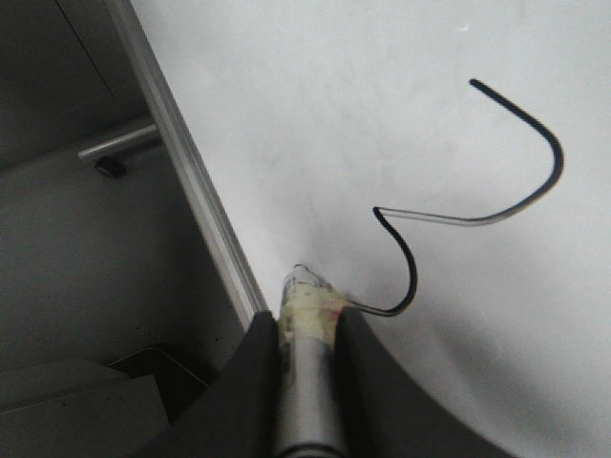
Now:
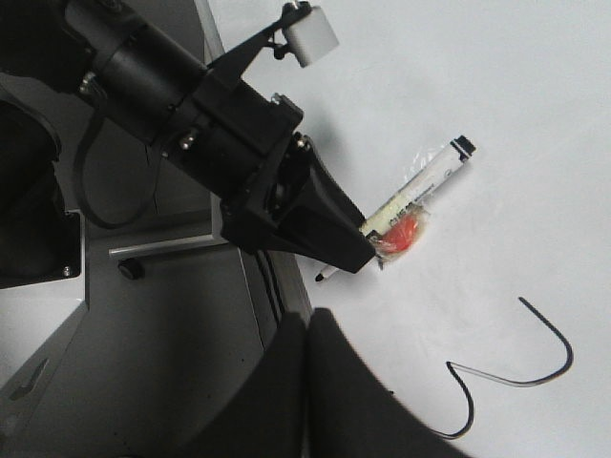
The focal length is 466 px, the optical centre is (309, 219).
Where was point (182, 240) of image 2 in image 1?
[153, 127]
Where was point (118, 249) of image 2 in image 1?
[87, 150]
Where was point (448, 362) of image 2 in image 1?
[375, 207]
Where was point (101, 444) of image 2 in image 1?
[126, 338]
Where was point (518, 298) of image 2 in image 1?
[472, 82]
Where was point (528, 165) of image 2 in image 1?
out of view
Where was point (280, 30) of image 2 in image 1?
moved
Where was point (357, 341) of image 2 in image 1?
[264, 202]
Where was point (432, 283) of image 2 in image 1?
[346, 95]
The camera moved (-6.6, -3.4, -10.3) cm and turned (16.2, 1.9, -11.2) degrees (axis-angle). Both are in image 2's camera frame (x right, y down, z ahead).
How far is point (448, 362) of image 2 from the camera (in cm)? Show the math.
In image 1: (375, 207)
Lens distortion: small
Corrected for the turn = (375, 207) rotated by (-16.2, -1.9, 11.2) degrees = (349, 353)
Shift in x = 349 - 448 = -99 px
Pixels from centre = 349 - 309 = 40 px
Depth = (focal length * move right - pixels from centre * move ahead) / shift = (466 * (-6.6) - 40 * (-10.3)) / (-99) = (-3075.6 - (-412)) / (-99) = -2663.6 / (-99) = 26.9 cm
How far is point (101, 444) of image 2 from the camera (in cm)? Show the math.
In image 1: (126, 338)
Lens distortion: small
Corrected for the turn = (126, 338) rotated by (-16.2, -1.9, 11.2) degrees = (50, 449)
Shift in x = 50 - 101 = -51 px
Pixels from centre = 50 - 309 = -259 px
Depth = (focal length * move right - pixels from centre * move ahead) / shift = (466 * (-6.6) - (-259) * (-10.3)) / (-51) = (-3075.6 - 2667.7) / (-51) = -5743.3 / (-51) = 112.6 cm
